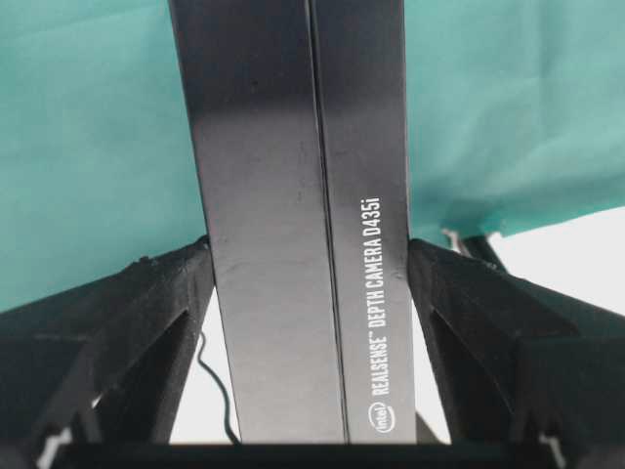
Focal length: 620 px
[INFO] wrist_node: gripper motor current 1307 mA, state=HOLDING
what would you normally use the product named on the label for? Capturing depth images
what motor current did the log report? 1307 mA
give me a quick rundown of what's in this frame Two dark gripper fingers are closed on a long black box with white printing on it. Behind it is a teal cloth lying on a white surface. A thin dark cable is also visible near the bottom.
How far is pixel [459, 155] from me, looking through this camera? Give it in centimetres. 49.4 centimeters
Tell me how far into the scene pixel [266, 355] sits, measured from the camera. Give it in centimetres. 17.0 centimeters
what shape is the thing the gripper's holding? It's a long, narrow rectangular box.
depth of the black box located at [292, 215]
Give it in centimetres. 15.6 centimeters
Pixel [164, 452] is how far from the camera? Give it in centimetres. 8.0 centimeters
